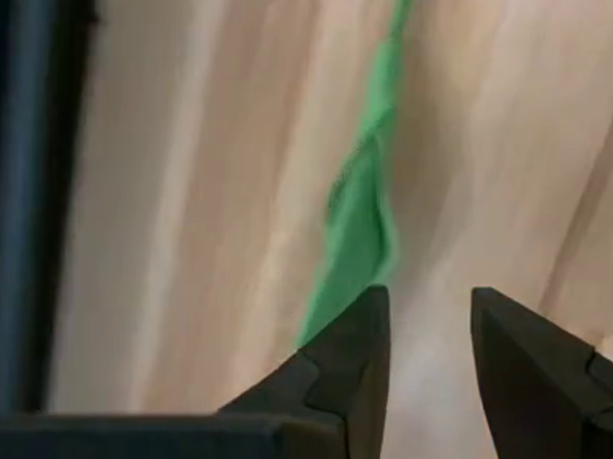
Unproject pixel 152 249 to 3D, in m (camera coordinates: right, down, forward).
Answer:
(-0.043, 0.005, 0.153)

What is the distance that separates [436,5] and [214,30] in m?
0.056

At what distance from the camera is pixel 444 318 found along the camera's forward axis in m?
0.150

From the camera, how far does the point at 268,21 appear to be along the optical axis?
0.130 m

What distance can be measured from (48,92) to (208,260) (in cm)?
5.7

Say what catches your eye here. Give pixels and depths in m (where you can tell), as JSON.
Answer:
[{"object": "black frame rail", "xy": [26, 166], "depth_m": 0.133}, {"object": "green leaf", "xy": [336, 296]}]

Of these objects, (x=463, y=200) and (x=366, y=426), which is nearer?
(x=366, y=426)

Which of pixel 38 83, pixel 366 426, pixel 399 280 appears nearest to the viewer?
pixel 366 426

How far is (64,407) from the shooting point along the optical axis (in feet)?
0.568

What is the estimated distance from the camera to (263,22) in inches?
5.14

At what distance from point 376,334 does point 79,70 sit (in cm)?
10.4

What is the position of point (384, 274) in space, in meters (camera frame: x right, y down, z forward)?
(0.022, 0.013, 0.145)

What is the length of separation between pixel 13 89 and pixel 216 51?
0.152 ft

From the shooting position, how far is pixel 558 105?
0.127m

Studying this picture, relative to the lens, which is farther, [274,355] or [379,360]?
[274,355]

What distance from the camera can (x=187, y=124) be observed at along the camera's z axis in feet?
0.463

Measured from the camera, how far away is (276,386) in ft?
0.218

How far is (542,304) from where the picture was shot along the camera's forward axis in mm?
145
